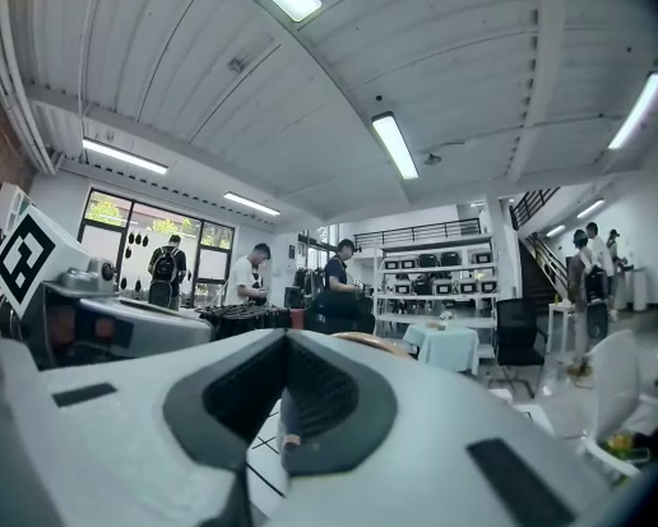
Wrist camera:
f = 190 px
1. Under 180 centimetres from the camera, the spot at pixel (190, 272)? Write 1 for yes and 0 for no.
0
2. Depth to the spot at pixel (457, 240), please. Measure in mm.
2938 millimetres
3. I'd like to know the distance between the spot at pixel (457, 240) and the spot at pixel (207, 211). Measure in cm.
499.1 centimetres
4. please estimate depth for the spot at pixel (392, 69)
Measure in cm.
117.0 centimetres
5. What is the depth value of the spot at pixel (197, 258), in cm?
384.2 centimetres
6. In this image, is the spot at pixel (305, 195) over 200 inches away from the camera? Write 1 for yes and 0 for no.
0
